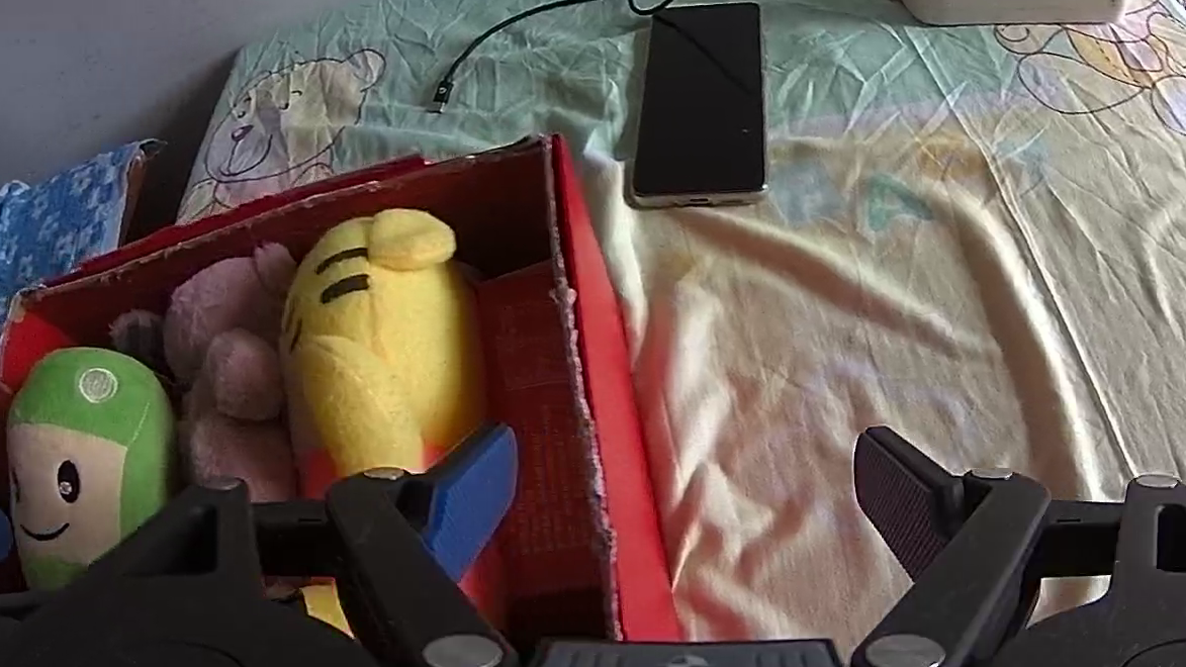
In terms of width, is the phone smaller than 100 mm? True or false? -> true
If the phone seen at (701, 125) marks the destination, how far should the red cardboard box seen at (566, 513) travel left/right, up/down and forward/back as the camera sees it? Roughly is fine. -> right by 47 mm, up by 158 mm, forward by 197 mm
